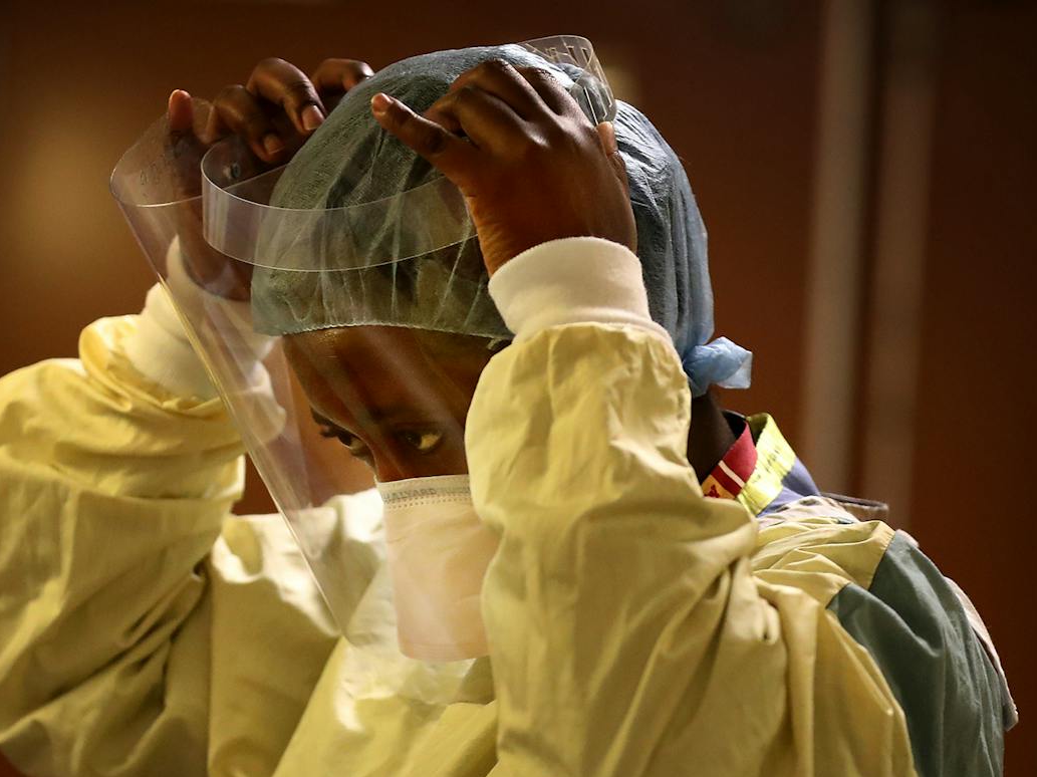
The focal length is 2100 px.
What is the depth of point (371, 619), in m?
1.223
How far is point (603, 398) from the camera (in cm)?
93.4
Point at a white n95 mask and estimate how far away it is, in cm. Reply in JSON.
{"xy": [436, 566], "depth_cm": 111.2}
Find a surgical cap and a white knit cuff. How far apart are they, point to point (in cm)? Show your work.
Surgical cap: at (462, 265), depth ≈ 104.7 cm
White knit cuff: at (570, 286), depth ≈ 96.0 cm
Difference across the image ≈ 5.1 cm
Depth difference = 104.7 - 96.0 = 8.7 cm
Total distance = √(difference across the image² + depth difference²) = √(5.1² + 8.7²) = 10.1 cm
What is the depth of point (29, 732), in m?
1.308
